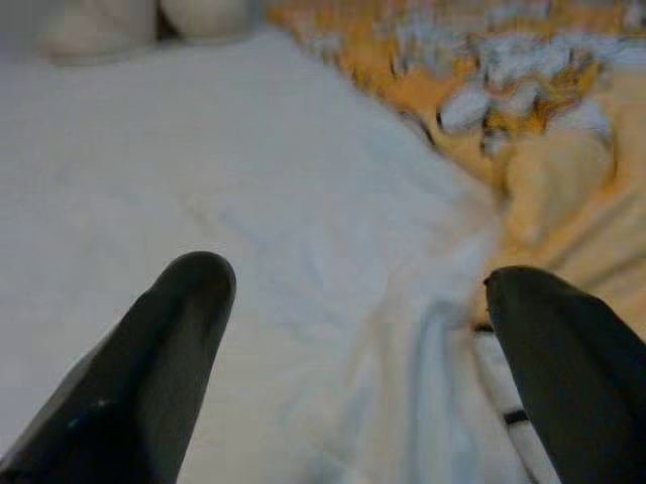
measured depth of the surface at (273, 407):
8.5 in
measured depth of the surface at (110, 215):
14.8 in
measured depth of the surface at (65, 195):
16.3 in
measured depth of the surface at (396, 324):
9.9 in
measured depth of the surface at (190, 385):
3.0 in
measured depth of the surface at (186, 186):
16.2 in
